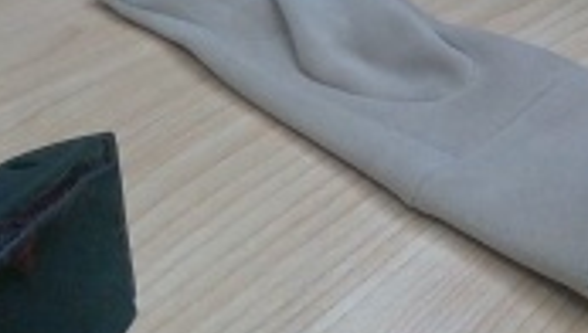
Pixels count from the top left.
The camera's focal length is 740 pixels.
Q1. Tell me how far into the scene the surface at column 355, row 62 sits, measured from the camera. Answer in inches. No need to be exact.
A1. Close to 10 in.

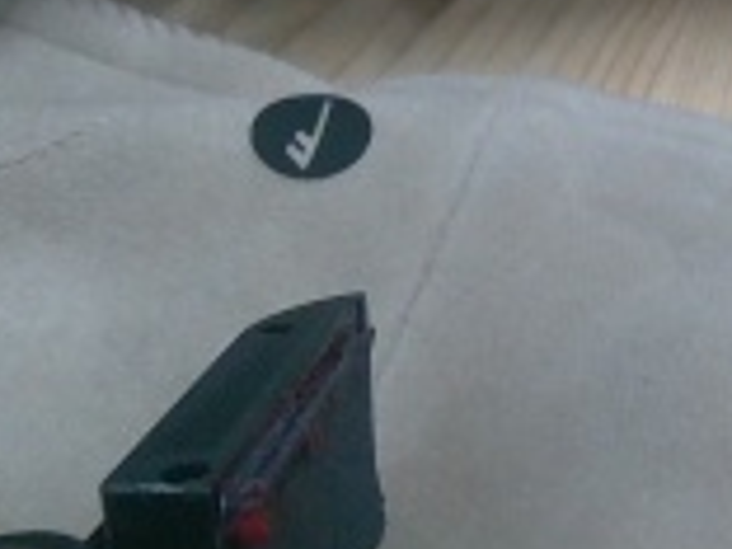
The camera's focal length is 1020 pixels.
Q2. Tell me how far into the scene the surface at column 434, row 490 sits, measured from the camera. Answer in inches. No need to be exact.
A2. Close to 4 in.

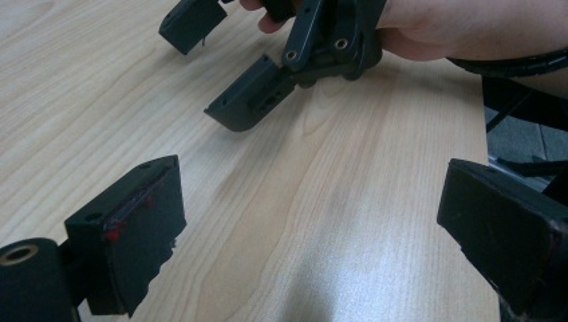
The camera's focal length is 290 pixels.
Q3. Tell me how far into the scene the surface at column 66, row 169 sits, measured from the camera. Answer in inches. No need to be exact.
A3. Close to 6 in.

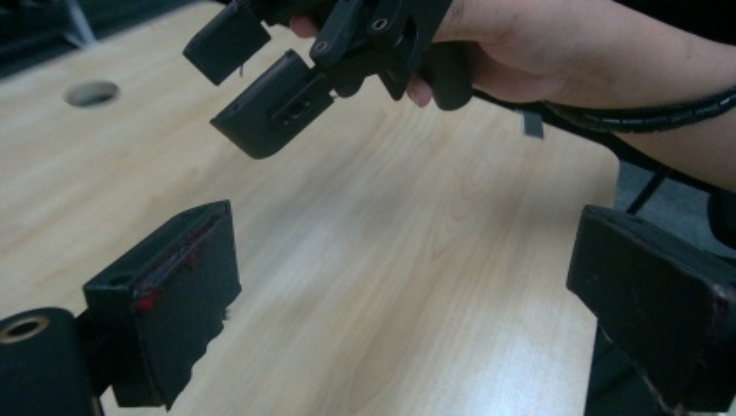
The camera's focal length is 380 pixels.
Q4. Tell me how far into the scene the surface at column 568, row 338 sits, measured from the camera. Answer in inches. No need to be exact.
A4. Close to 10 in.

